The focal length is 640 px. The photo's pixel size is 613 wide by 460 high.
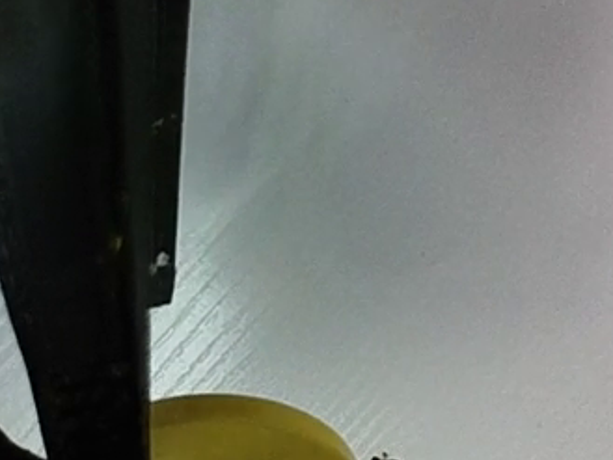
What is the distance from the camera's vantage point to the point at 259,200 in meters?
0.177

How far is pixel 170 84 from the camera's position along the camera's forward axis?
0.108m

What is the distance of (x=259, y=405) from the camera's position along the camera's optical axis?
0.289 ft

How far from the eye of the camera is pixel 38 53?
0.102 ft

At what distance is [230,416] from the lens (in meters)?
0.085

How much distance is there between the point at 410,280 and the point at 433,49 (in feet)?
0.212

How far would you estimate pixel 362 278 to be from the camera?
0.180m

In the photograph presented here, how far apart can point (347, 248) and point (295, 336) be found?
0.096ft

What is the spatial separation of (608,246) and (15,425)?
7.60 inches

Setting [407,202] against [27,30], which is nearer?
[27,30]

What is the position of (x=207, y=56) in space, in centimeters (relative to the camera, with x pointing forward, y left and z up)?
(17.2, 2.7, 4.8)

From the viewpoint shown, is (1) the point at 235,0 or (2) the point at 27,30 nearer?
(2) the point at 27,30

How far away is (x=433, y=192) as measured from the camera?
177 millimetres

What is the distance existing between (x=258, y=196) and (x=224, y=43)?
0.044 meters

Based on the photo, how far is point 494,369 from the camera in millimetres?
183

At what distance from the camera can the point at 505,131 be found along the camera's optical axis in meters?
0.174

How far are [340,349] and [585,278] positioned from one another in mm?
76

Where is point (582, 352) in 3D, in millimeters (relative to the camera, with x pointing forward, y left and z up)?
(182, -84, -38)

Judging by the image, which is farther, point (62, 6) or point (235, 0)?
point (235, 0)

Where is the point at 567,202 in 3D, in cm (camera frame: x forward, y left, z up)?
(17.6, -7.6, 0.7)

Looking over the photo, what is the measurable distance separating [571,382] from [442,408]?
0.134ft
